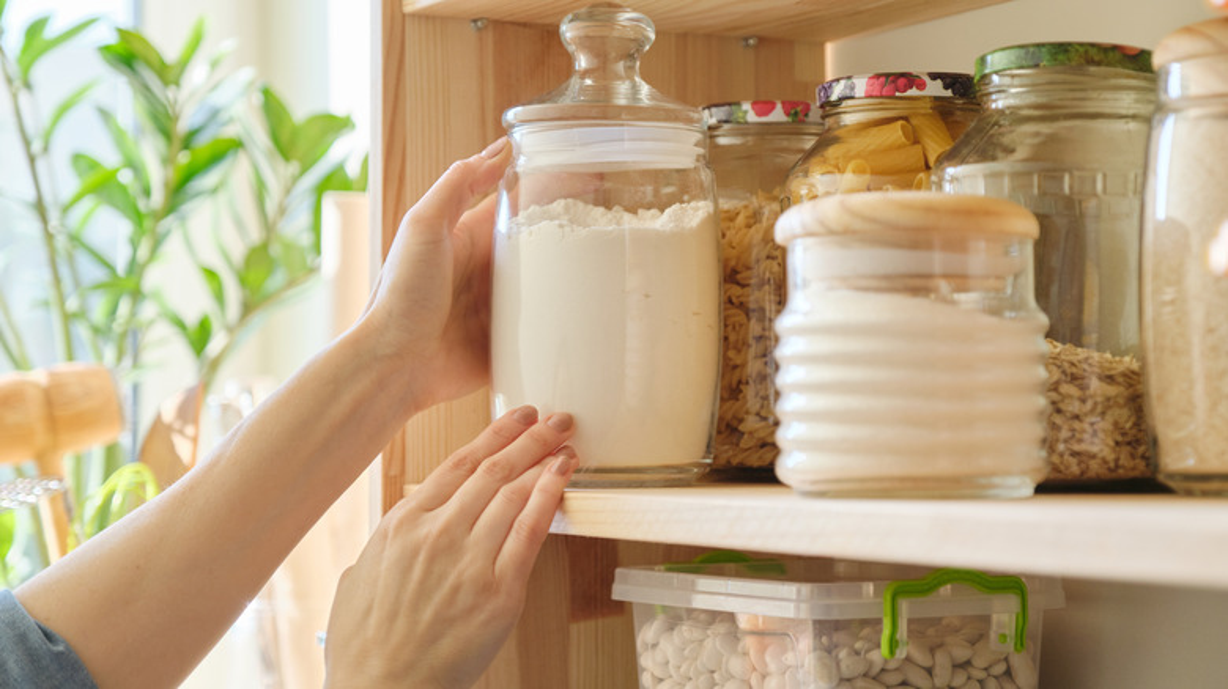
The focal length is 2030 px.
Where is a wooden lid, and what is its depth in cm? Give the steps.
Location: (906, 214)
Endpoints: (776, 221), (1035, 217)
Size in the image = √((1035 - 776)² + (221 - 217)²) = 259 px
True size ≈ 11.3 cm
Distance = focal length × true size / size in the image = 2030 × 11.3 / 259 = 88.6 cm
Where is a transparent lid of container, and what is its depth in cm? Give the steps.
Location: (814, 589)
Endpoints: (616, 582), (1063, 598)
Size in the image = √((1063 - 616)² + (598 - 582)²) = 447 px
True size ≈ 24.1 cm
Distance = focal length × true size / size in the image = 2030 × 24.1 / 447 = 109.4 cm
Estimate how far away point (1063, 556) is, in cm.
79.3
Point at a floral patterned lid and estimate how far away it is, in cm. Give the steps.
Location: (1063, 57)
Endpoints: (976, 58), (1150, 55)
Size in the image = √((1150 - 976)² + (58 - 55)²) = 174 px
True size ≈ 8.3 cm
Distance = focal length × true size / size in the image = 2030 × 8.3 / 174 = 96.8 cm
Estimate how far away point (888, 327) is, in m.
0.884
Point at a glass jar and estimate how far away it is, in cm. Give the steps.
Location: (610, 265)
Endpoints: (595, 5), (624, 482)
Size in the image = √((624 - 595)² + (482 - 5)²) = 478 px
True size ≈ 24.6 cm
Distance = focal length × true size / size in the image = 2030 × 24.6 / 478 = 104.5 cm
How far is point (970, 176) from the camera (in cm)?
97.5
